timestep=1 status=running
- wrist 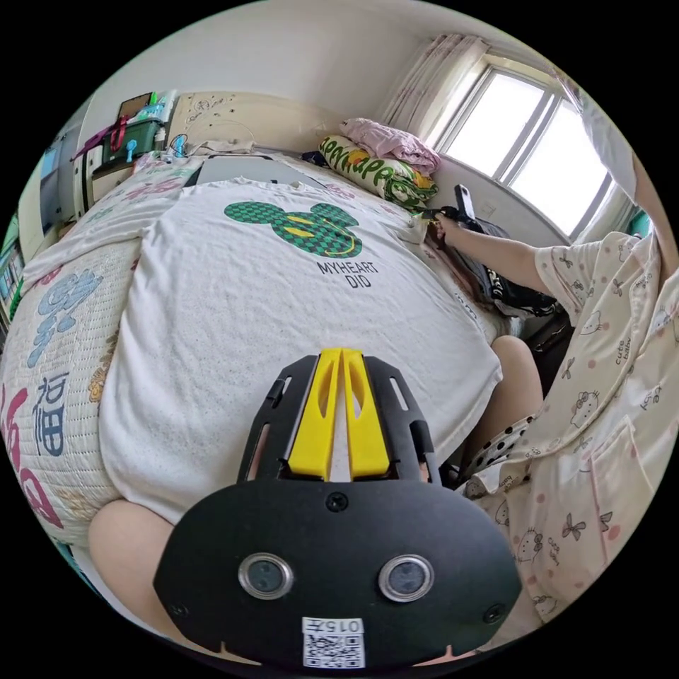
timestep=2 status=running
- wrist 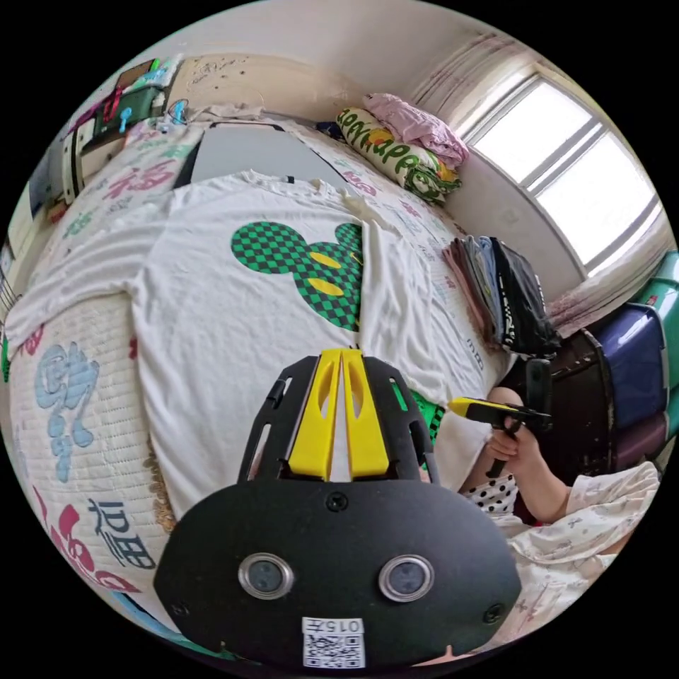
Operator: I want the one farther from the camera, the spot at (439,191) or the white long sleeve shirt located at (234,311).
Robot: I'd go with the spot at (439,191).
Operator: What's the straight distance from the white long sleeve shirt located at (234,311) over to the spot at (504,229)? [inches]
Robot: Close to 85.0 inches.
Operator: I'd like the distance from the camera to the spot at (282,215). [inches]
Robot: 17.1 inches from the camera.
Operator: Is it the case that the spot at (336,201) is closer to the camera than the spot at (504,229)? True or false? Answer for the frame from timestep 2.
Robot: True.
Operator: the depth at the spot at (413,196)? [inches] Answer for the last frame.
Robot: Somewhere near 51.8 inches.
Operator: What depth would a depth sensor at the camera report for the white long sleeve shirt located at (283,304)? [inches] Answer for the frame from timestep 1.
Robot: Roughly 11.4 inches from the viewpoint.
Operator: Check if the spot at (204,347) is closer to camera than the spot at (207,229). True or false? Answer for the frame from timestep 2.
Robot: True.
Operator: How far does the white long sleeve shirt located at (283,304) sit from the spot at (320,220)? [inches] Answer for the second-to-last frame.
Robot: Roughly 15.2 inches in a straight line.
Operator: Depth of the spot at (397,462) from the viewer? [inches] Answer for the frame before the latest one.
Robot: It's roughly 2.4 inches from the lens.
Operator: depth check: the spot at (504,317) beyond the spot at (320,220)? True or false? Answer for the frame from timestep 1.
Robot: True.
